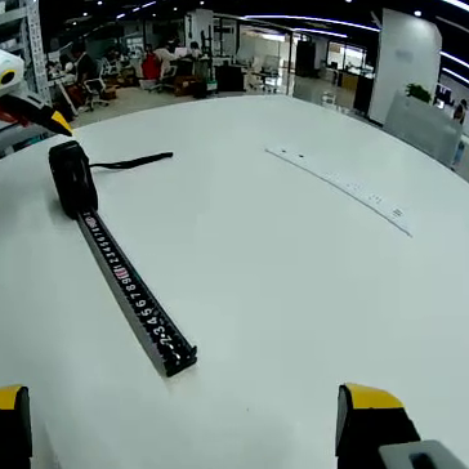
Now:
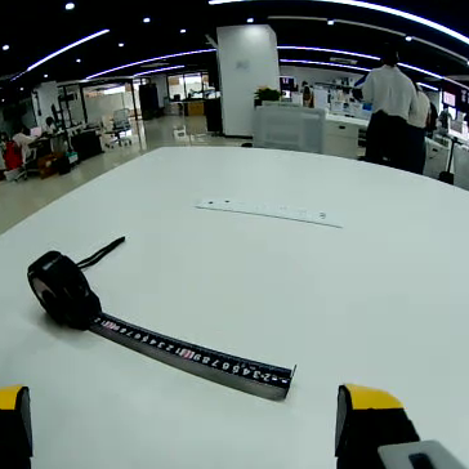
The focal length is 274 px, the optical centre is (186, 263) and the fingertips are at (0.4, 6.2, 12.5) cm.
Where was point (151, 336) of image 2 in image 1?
[110, 244]
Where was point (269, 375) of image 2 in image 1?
[170, 340]
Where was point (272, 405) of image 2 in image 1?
[156, 374]
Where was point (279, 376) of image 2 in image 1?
[176, 348]
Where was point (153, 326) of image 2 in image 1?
[124, 239]
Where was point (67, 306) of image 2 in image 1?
[66, 191]
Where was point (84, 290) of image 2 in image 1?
[84, 182]
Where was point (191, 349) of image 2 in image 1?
[128, 271]
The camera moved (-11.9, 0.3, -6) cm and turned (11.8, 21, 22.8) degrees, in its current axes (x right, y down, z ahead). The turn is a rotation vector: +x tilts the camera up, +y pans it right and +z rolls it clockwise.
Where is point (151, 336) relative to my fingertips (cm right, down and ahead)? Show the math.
Same point in image 1: (110, 244)
Lens distortion: small
With the camera's turn undone = (110, 244) rotated by (-11.8, -21, -22.8) degrees = (-7, 363)
Shift in x = -7 - 151 = -158 px
Pixels from centre = -7 - 186 = -193 px
Depth = (focal length · move right - pixels from centre · move ahead) / shift = (274 · (-11.9) - (-193) · (-6)) / (-158) = (-3260.6 - 1158) / (-158) = -4418.6 / (-158) = 28.0 cm
Right of the camera ≈ -3.7 cm
Down from the camera ≈ 7.7 cm
From the fingertips = (right, down, depth) - fingertips = (-3.7, 7.7, 28.0) - (0.4, 6.2, 12.5) = (-4.1, 1.5, 15.5) cm
Between the fingers? no
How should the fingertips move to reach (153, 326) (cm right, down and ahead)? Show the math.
Same point in image 1: (124, 239)
Lens distortion: small
With the camera's turn undone = (124, 239) rotated by (-11.8, -21, -22.8) degrees = (10, 349)
Shift in x = 10 - 153 = -143 px
Pixels from centre = 10 - 186 = -176 px
Depth = (focal length · move right - pixels from centre · move ahead) / shift = (274 · (-11.9) - (-176) · (-6)) / (-143) = (-3260.6 - 1056) / (-143) = -4316.6 / (-143) = 30.2 cm
Right of the camera ≈ -3.7 cm
Down from the camera ≈ 7.1 cm
From the fingertips = (right, down, depth) - fingertips = (-3.7, 7.1, 30.2) - (0.4, 6.2, 12.5) = (-4.1, 0.9, 17.7) cm
Between the fingers? no
